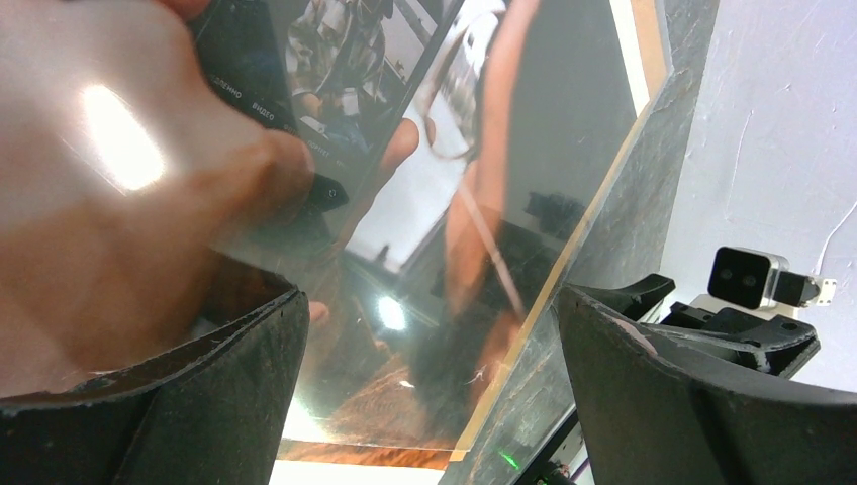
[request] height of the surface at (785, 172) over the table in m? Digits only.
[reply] 0.077
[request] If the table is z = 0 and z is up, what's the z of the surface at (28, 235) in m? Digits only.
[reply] 0.000
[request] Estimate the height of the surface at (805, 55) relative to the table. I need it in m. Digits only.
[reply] 0.061
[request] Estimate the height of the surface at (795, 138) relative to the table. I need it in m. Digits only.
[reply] 0.075
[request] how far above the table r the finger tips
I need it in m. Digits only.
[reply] 0.033
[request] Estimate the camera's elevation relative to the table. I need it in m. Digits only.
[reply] 0.121
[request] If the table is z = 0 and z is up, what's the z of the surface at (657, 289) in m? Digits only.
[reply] 0.045
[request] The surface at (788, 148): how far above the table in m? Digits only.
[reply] 0.073
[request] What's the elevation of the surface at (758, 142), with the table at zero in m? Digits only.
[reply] 0.049
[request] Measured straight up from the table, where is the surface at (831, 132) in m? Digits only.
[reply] 0.098
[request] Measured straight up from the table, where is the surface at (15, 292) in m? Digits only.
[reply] 0.000
